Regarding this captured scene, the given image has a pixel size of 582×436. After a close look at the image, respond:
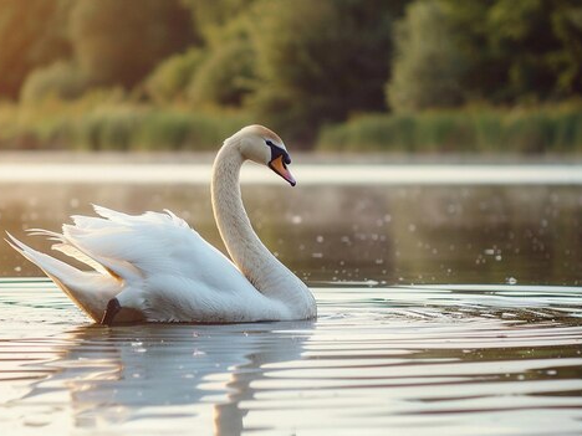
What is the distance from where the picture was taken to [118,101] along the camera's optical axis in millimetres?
62282

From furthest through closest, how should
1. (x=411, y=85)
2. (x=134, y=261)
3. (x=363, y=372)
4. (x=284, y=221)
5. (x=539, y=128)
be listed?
1. (x=411, y=85)
2. (x=539, y=128)
3. (x=284, y=221)
4. (x=134, y=261)
5. (x=363, y=372)

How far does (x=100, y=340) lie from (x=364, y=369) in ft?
5.75

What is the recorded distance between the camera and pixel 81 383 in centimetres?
696

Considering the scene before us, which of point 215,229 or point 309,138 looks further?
point 309,138

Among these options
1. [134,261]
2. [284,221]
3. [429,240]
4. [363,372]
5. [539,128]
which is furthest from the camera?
[539,128]

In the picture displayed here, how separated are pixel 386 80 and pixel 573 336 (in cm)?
5075

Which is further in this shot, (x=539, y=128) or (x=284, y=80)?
(x=284, y=80)

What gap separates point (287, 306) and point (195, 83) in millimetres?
52929

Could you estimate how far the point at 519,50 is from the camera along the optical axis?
5555cm

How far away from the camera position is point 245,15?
6424cm

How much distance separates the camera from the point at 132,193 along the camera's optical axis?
1072 inches

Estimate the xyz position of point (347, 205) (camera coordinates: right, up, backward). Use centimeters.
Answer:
(78, 17, -2406)

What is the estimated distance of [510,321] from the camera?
9.26 m

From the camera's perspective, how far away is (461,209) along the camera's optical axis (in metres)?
22.6

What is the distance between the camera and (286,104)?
190ft

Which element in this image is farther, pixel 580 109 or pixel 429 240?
pixel 580 109

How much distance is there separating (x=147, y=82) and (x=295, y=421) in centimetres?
6591

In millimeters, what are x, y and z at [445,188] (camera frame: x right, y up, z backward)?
(2613, 504, -29561)

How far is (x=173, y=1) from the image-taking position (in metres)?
79.2

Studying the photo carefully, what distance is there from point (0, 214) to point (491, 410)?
1563 cm

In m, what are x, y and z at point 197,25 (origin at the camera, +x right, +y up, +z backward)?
(-4.11, 8.44, -76.52)

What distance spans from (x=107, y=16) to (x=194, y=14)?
13.2 feet
